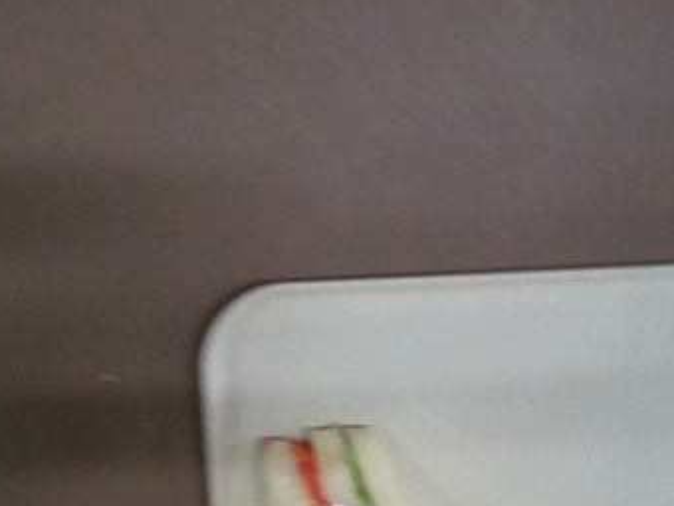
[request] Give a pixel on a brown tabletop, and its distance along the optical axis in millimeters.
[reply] x=288, y=58, 295 mm
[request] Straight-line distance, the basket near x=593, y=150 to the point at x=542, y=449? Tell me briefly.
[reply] This photo doesn't show any basket.
